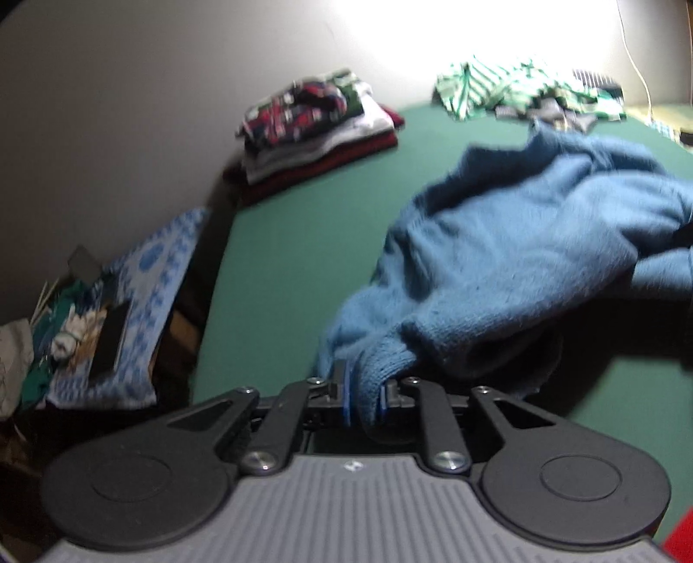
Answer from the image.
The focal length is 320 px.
[request] When you look at this picture and think about how far things are from the camera, which would you say is nearer, the point at [338, 402] or the point at [130, 262]?
a. the point at [338, 402]
b. the point at [130, 262]
[reply] a
[request] Find the distance between the point at [526, 437] and the camera.
a. 0.03 m
b. 0.06 m
c. 0.02 m
[reply] b
[request] For this image, determine the depth of the point at [190, 229].
a. 0.59 m
b. 1.01 m
c. 0.35 m
[reply] a
[request] Please report the distance between the lens and the point at [135, 140].
a. 0.16 m
b. 0.30 m
c. 0.55 m
d. 1.03 m
[reply] c
[request] Tell me whether the point at [427, 460] is closer to the camera than the point at [358, 127].
a. No
b. Yes
[reply] b
